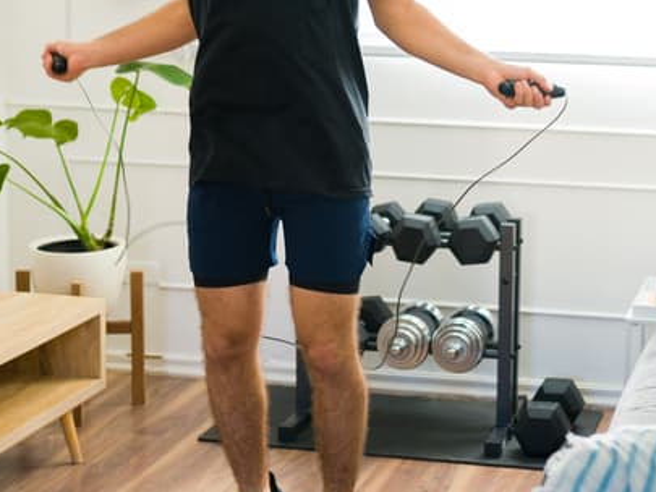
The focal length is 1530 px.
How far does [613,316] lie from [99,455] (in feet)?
4.88

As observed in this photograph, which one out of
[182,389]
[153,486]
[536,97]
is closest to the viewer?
[536,97]

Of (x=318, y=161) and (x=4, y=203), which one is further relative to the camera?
(x=4, y=203)

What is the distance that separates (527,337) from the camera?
450cm

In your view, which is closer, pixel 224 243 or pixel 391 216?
pixel 224 243

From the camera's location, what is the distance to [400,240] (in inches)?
157

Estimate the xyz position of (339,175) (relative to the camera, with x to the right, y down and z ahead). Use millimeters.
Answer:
(22, -133, 2890)

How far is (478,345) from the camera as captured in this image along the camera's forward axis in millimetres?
4139

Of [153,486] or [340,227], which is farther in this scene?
[153,486]

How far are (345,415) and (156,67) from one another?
1499mm

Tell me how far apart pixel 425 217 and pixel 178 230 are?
39.3 inches

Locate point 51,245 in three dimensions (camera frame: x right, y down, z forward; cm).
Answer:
(-78, -1, 442)

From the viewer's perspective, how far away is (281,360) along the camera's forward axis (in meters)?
4.70

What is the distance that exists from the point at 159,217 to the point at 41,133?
0.68 m

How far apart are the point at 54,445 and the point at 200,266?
126 cm

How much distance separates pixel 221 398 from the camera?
312 cm

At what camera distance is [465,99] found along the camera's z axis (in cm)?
443

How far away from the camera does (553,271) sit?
4.44 m

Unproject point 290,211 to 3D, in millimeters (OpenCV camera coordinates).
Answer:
(-70, -67, 2945)

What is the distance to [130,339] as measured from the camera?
189 inches

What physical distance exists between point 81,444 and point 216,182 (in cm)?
138

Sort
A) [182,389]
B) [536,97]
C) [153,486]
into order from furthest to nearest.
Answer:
[182,389] > [153,486] > [536,97]

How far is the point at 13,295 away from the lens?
397cm
